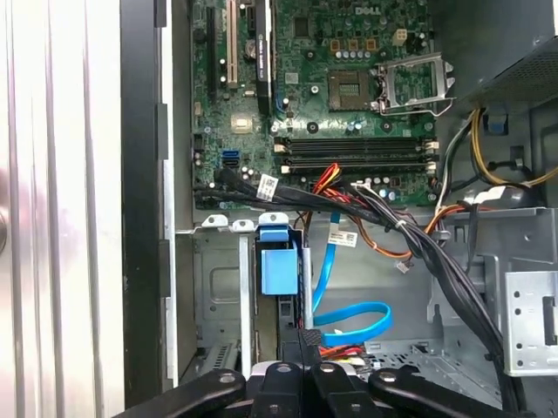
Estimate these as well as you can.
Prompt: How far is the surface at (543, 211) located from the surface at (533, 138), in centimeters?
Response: Roughly 19.5 centimeters

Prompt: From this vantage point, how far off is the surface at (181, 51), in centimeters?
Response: Roughly 31.2 centimeters

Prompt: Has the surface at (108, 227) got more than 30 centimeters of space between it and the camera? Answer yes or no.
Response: Yes

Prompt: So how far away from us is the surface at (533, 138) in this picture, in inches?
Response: Roughly 14.2 inches

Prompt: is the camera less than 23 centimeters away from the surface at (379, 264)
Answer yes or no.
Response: No

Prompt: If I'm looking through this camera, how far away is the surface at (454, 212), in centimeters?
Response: Roughly 31.4 centimeters

